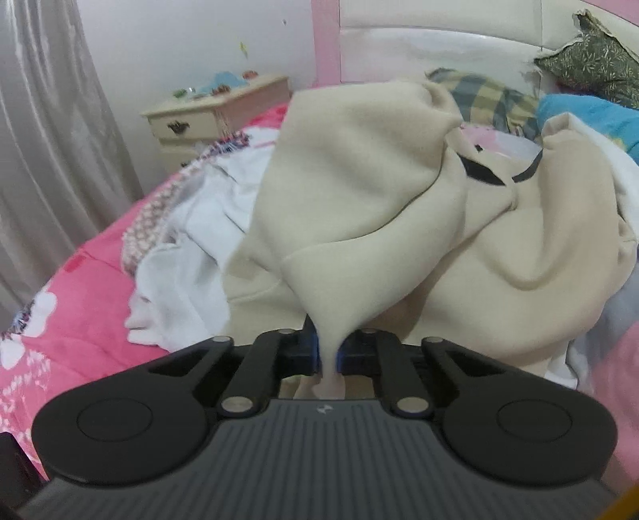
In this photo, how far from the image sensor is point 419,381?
0.068 meters

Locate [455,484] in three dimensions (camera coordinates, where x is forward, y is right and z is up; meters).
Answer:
(0.036, 0.022, -0.037)

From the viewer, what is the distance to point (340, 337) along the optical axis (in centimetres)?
10.7

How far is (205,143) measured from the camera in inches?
34.77

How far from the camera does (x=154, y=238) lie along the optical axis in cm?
27.7

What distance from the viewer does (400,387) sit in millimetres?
66

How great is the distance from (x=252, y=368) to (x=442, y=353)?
0.055m

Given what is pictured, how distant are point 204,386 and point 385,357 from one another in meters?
0.051

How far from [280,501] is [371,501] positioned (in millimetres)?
14

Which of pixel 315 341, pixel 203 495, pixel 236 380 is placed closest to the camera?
pixel 203 495

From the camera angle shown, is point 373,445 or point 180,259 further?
point 180,259

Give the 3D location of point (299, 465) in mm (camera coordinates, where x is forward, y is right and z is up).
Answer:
(43, -4, -35)

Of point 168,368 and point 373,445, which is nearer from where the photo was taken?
point 373,445

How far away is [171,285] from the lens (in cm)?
24.1

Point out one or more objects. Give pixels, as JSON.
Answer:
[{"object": "bunched beige sweatshirt", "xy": [360, 192]}]

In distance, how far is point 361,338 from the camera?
104mm

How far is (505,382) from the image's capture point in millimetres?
61
